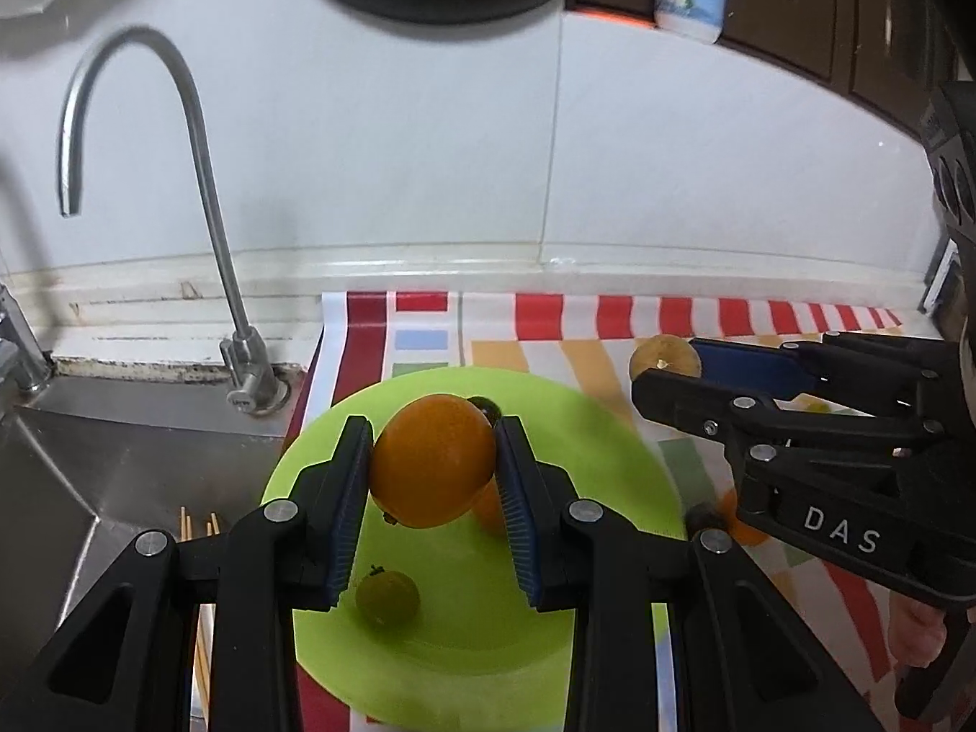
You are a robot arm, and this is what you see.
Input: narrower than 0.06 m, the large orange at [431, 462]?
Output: Yes.
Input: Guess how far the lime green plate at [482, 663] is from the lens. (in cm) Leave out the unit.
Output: 14.9
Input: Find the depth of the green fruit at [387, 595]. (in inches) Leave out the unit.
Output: 6.4
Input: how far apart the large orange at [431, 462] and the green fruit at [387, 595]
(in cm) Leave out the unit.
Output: 10.5
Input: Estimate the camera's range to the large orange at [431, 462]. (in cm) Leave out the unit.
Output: 10.2
